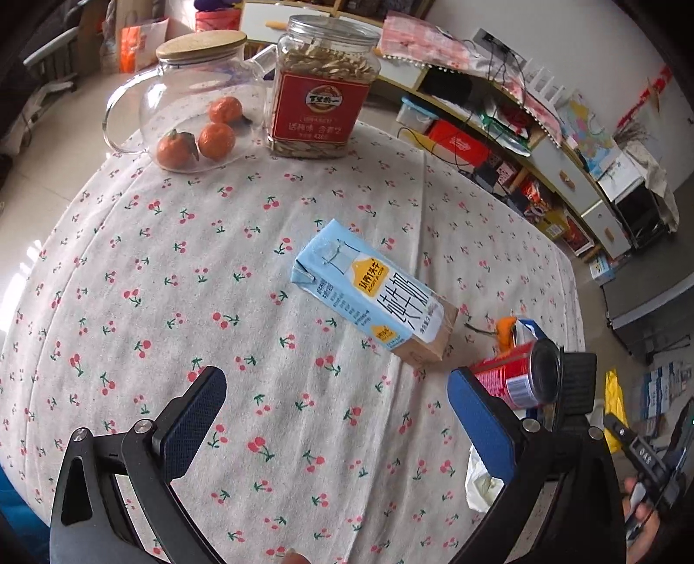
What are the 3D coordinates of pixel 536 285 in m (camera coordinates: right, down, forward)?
(0.279, -0.010, 0.300)

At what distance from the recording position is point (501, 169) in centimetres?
101.1

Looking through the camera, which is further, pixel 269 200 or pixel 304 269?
pixel 269 200

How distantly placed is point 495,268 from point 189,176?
1.148 ft

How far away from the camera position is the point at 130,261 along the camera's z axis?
16.4 centimetres

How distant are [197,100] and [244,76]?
0.06 metres

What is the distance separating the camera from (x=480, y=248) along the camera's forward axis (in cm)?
28.6

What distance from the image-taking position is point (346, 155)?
0.900 ft

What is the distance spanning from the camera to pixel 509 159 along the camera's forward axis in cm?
94.8

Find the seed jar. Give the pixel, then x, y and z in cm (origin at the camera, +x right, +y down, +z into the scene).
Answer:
(321, 87), at (-1.5, -17.7, 18.0)

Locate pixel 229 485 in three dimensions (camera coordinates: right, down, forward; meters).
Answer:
(-0.071, 0.126, 0.129)

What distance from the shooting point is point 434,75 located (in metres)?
0.72

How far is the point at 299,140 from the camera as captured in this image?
9.18 inches

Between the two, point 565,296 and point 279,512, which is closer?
point 279,512

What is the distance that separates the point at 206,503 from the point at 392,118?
125.9cm

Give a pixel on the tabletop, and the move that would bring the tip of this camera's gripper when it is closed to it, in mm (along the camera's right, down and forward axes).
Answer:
(182, 269), offset (-118, -52, 46)

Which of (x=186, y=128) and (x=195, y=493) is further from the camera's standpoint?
(x=186, y=128)

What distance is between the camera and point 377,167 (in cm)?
27.9

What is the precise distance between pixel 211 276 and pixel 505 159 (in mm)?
1326
